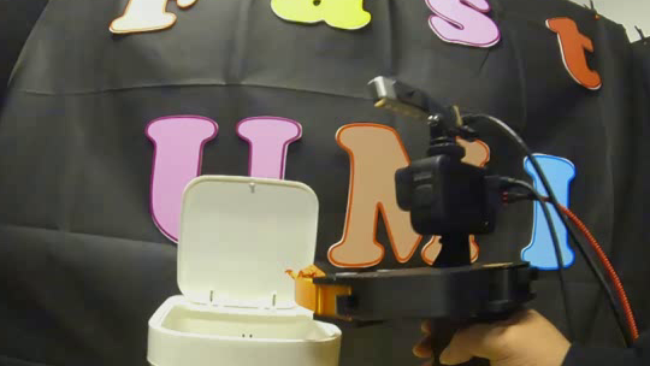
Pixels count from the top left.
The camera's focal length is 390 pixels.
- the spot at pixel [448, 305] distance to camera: 17.0 cm
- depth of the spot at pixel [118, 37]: 75.2 cm
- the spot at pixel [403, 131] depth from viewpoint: 74.3 cm
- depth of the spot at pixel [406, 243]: 71.5 cm
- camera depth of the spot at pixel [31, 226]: 61.1 cm
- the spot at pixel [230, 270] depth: 48.0 cm
